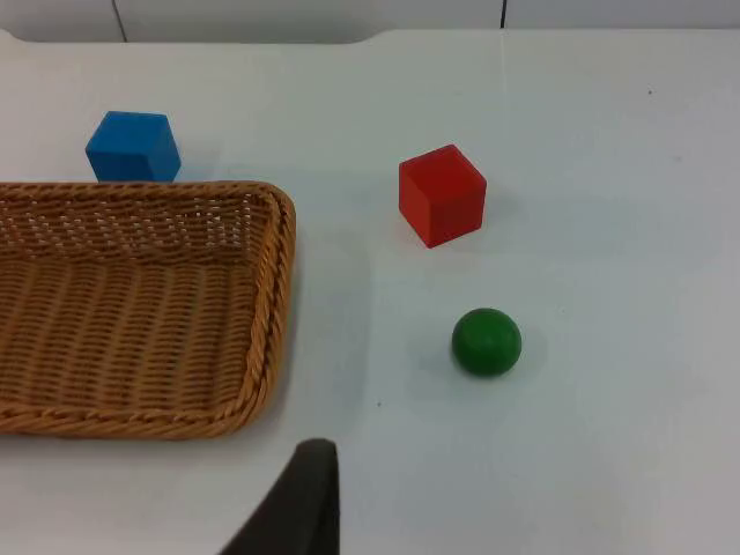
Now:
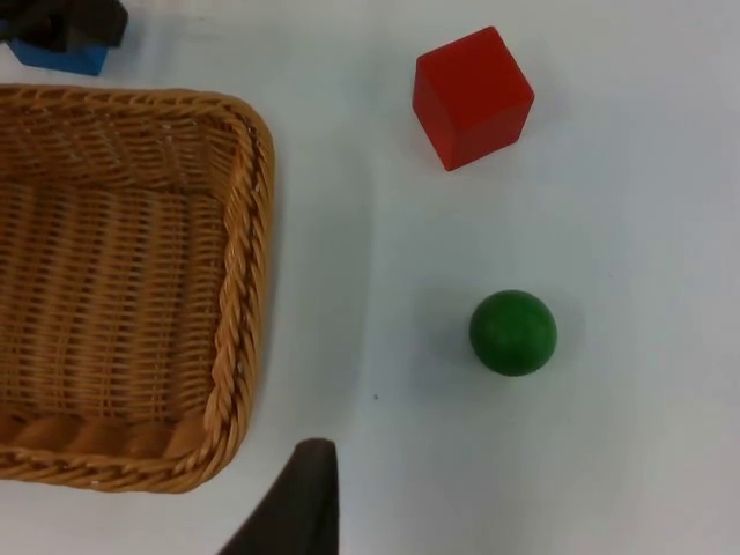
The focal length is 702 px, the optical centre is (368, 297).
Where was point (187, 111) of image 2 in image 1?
[233, 191]
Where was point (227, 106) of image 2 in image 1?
[262, 188]
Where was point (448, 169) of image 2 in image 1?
[428, 246]
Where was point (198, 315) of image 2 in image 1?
[233, 343]
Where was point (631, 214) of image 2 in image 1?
[575, 271]
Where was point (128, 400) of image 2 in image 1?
[174, 405]
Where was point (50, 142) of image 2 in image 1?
[127, 225]
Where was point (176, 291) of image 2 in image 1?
[216, 328]
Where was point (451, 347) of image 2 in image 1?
[439, 365]
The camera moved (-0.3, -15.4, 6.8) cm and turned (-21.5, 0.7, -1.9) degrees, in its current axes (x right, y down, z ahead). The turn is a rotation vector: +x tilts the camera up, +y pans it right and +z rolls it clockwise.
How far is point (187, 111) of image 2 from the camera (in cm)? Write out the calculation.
Match in image 1: (233, 191)
Lens distortion: small
With the camera's turn undone = (233, 191) rotated by (21.5, -0.7, 1.9) degrees = (213, -116)
Shift in y = -116 - 111 = -227 px
Pixels from centre = -116 - 297 = -413 px
Depth = (focal length * move down - pixels from centre * move ahead) / shift = (702 * (-15.4) - (-413) * 6.8) / (-227) = (-10810.8 - (-2808.4)) / (-227) = -8002.4 / (-227) = 35.3 cm
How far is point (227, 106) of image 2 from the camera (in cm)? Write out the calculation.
Match in image 1: (262, 188)
Lens distortion: small
With the camera's turn undone = (262, 188) rotated by (21.5, -0.7, 1.9) degrees = (246, -119)
Shift in y = -119 - 106 = -225 px
Pixels from centre = -119 - 297 = -416 px
Depth = (focal length * move down - pixels from centre * move ahead) / shift = (702 * (-15.4) - (-416) * 6.8) / (-225) = (-10810.8 - (-2828.8)) / (-225) = -7982 / (-225) = 35.5 cm
